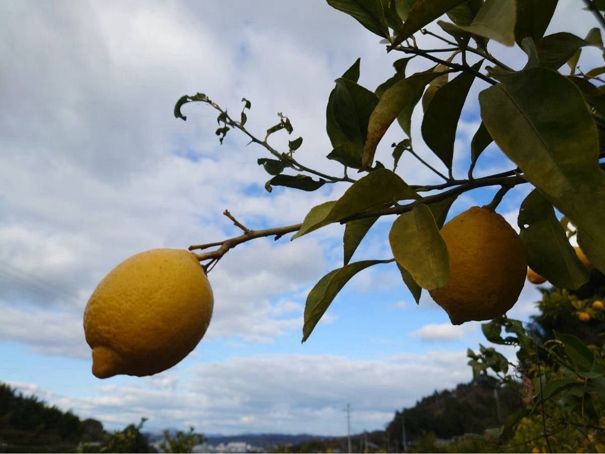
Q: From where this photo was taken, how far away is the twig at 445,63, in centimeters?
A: Approximately 34.1 cm.
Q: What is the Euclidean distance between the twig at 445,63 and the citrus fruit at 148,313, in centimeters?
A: My estimate is 21.2 cm.
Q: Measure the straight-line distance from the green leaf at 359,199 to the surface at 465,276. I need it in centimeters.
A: About 8.4 cm apart.
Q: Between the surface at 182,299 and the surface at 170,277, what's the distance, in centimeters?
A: Approximately 1.4 cm.
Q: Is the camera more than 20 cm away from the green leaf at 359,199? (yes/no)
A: yes
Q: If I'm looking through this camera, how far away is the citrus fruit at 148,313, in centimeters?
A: The citrus fruit at 148,313 sits about 37.5 cm away.
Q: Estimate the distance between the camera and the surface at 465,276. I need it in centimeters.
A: Estimated at 37.1 cm.
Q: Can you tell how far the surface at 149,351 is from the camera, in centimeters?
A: I'd estimate 37.9 cm.
